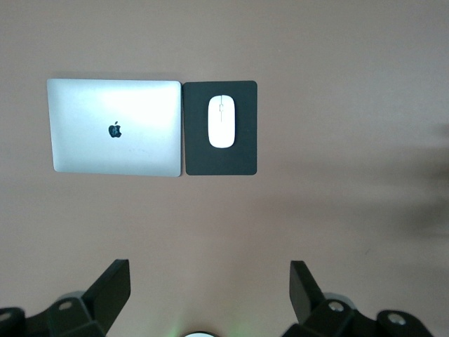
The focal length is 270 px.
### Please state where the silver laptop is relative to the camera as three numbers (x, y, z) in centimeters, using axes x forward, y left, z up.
61.5, 25.7, 10.2

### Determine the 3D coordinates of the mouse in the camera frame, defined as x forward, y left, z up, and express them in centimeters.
59.7, 1.0, 14.1

